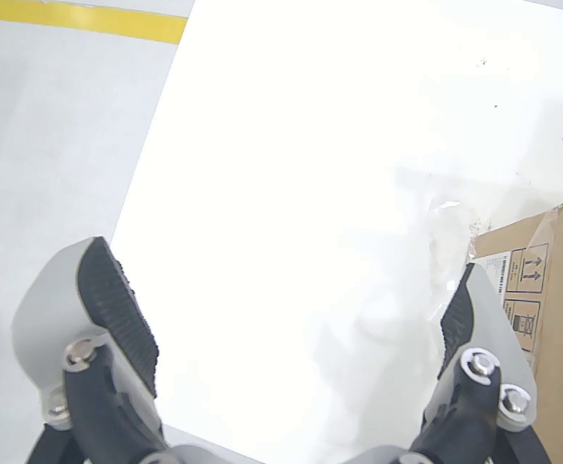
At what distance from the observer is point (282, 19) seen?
438 millimetres

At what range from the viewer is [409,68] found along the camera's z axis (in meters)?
0.40

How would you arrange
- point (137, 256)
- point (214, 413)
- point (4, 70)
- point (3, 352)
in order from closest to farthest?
point (214, 413) < point (137, 256) < point (3, 352) < point (4, 70)

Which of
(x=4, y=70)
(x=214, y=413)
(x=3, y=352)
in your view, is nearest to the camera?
(x=214, y=413)

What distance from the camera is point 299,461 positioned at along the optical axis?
0.35 meters

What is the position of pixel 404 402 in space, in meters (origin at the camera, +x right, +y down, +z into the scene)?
(0.130, 0.180, 0.348)

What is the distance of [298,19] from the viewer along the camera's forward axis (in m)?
0.43

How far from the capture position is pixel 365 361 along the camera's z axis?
0.36m

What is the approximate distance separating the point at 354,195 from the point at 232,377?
247 millimetres

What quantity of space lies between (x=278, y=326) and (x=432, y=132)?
0.28 metres

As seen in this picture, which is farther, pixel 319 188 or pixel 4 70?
pixel 4 70

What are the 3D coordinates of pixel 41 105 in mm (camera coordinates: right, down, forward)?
(-839, -443, 1207)

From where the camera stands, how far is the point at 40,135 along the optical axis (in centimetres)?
119.0

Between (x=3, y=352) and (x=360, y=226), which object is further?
(x=3, y=352)

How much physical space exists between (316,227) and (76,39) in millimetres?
1320

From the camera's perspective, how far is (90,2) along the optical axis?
124.3 centimetres

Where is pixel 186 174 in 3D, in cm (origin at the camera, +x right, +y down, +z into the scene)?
(-11.6, -7.0, 42.6)

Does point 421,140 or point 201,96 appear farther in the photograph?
point 201,96

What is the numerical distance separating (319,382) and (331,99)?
324mm

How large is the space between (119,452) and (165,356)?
0.36m

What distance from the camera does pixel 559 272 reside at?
0.20 meters

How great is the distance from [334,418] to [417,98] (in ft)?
1.21

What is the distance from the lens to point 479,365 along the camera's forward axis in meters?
0.08
